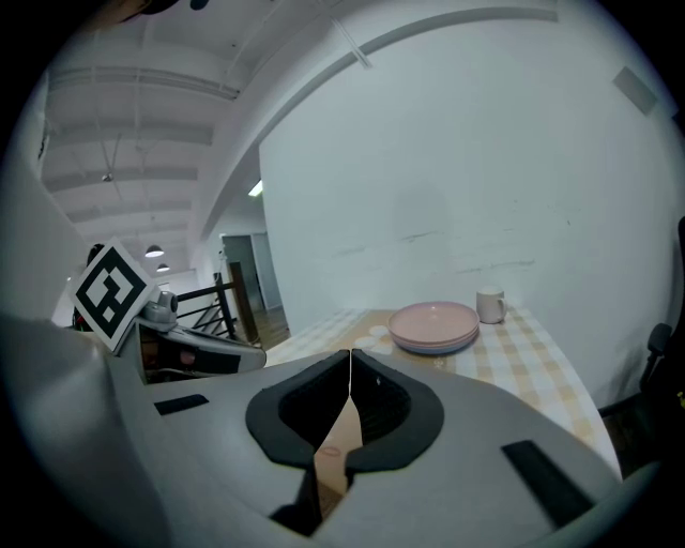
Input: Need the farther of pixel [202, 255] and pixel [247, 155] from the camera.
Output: pixel [202, 255]
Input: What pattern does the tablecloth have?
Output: Checks in pale yellow and white
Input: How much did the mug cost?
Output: The photo can't tell me what the mug cost.
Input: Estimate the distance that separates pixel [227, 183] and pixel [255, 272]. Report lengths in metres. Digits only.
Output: 3.26
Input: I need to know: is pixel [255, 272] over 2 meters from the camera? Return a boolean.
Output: true
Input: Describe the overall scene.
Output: A gripper points toward a table against a white wall, with a stack of plates and a mug on it. To the left, a square black-and-white marker stands in front of an open indoor space with a high white ceiling and hanging lamps.
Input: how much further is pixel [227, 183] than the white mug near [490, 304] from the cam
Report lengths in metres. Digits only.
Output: 1.11
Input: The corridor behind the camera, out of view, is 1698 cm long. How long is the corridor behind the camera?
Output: The corridor behind the camera is 1698 cm long.
